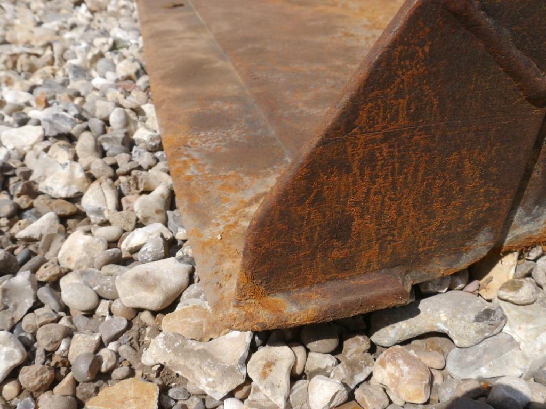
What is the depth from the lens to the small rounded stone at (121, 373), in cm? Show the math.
Edge pixels: (111, 376), (132, 370)
True span parallel to the image plane: about 2.5 cm
Span in pixels = sqrt((132 - 111)^2 + (376 - 370)^2) = 22 px
Focal length: about 440 px
Depth = focal length * true span / span in pixels = 440 * 2.5 / 22 = 50.0 cm
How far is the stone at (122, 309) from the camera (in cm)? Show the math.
Edge pixels: (111, 303), (134, 318)
True span parallel to the image plane: about 3.5 cm
Span in pixels = sqrt((134 - 111)^2 + (318 - 303)^2) = 27 px
Depth = focal length * true span / span in pixels = 440 * 3.5 / 27 = 57.0 cm
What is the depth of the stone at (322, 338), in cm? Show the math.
Edge pixels: (300, 338), (339, 338)
True span parallel to the image plane: about 4.6 cm
Span in pixels = 339 - 300 = 39 px
Depth = focal length * true span / span in pixels = 440 * 4.6 / 39 = 51.9 cm
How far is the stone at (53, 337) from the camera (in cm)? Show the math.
Edge pixels: (66, 325), (44, 350)
True span parallel to the image plane: about 3.9 cm
Span in pixels = sqrt((66 - 44)^2 + (350 - 325)^2) = 33 px
Depth = focal length * true span / span in pixels = 440 * 3.9 / 33 = 52.0 cm
